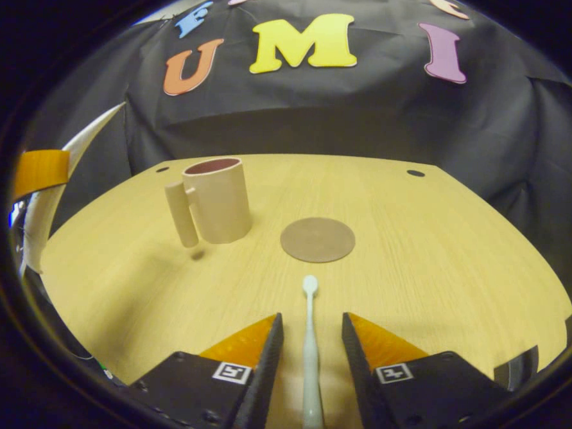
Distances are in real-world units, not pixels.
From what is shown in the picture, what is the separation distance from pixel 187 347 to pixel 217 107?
2.553 ft

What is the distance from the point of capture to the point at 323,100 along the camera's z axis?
1.775ft

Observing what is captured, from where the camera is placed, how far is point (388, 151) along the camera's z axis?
22.26 inches

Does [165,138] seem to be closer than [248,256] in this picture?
No

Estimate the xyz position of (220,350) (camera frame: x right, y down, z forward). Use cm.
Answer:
(-4.0, 8.3, 8.5)

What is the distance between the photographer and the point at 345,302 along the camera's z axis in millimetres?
161

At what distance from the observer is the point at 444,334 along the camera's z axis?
0.10 metres

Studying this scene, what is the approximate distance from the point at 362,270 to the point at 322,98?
0.59 metres

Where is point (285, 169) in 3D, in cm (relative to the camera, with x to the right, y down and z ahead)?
(-0.4, -13.4, 52.7)

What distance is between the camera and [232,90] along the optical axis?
575 millimetres

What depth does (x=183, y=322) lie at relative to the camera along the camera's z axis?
149 millimetres

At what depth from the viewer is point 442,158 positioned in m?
0.50

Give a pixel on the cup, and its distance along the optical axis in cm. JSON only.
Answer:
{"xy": [216, 199], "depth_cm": 22.0}

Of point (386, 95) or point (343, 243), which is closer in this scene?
point (343, 243)

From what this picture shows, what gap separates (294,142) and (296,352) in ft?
2.16

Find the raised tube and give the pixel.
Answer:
(71, 146)

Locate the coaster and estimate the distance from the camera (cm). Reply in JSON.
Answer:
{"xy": [317, 239], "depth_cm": 24.7}

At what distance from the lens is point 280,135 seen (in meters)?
0.65

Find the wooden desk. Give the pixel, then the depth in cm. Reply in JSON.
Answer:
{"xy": [449, 257], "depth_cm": 18.8}

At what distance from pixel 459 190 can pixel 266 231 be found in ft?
1.53

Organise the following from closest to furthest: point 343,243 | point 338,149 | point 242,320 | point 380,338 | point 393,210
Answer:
point 380,338
point 242,320
point 343,243
point 393,210
point 338,149

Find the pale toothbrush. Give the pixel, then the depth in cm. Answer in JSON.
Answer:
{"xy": [311, 353], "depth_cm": 11.4}
